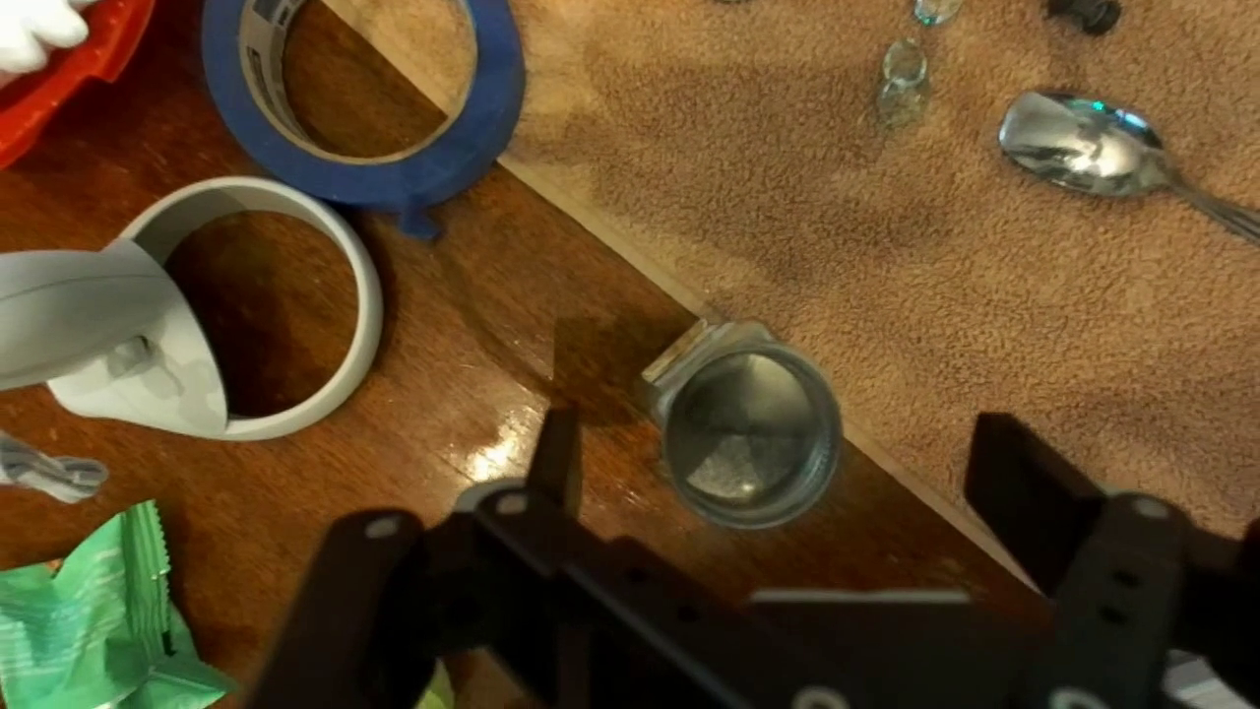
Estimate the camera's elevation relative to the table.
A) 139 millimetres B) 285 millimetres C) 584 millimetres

B) 285 millimetres

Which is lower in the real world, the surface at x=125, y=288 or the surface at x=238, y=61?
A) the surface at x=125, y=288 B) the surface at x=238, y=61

B) the surface at x=238, y=61

